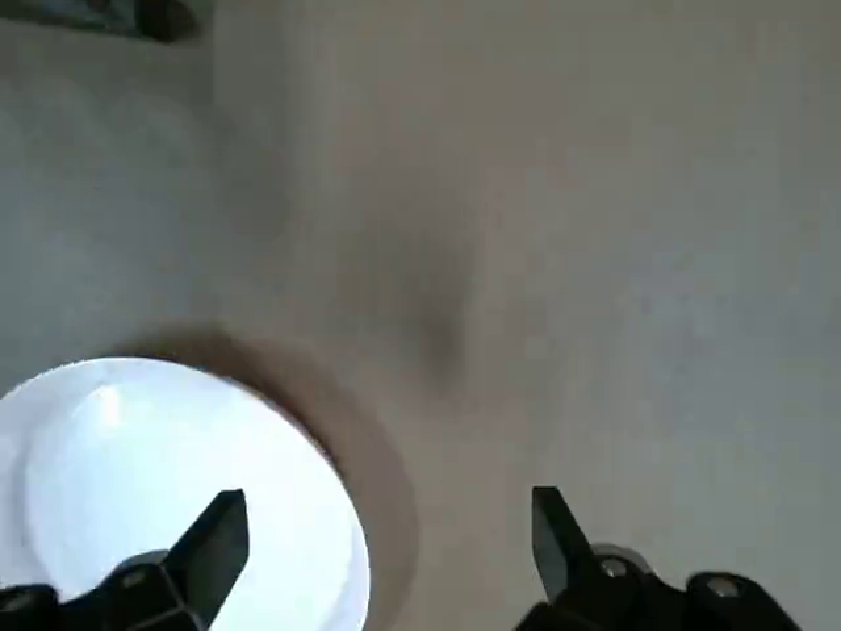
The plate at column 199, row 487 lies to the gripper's left.
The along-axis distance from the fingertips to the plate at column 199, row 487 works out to 72 mm.
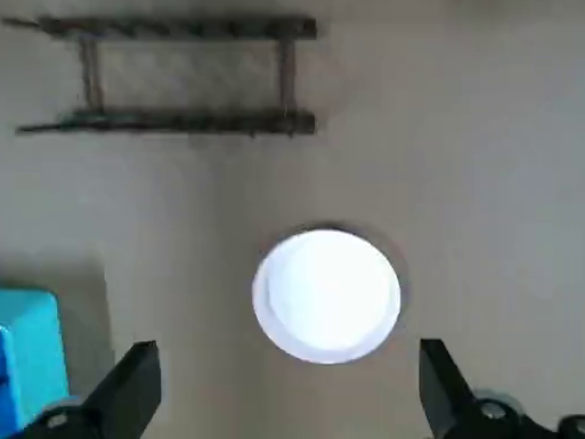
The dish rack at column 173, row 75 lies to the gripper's left.
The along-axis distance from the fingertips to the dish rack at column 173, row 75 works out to 389 mm.
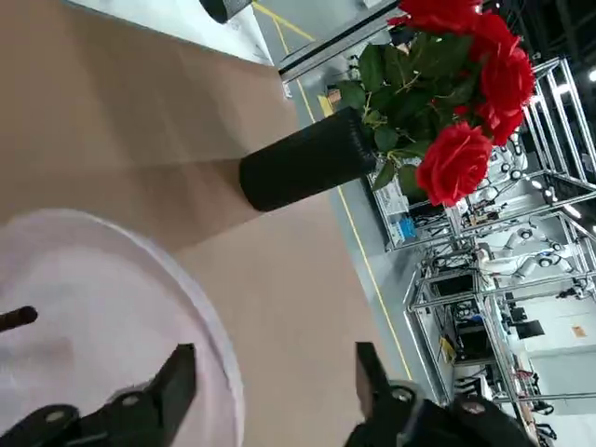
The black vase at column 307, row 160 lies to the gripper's right.
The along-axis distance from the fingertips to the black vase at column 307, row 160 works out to 355 mm.
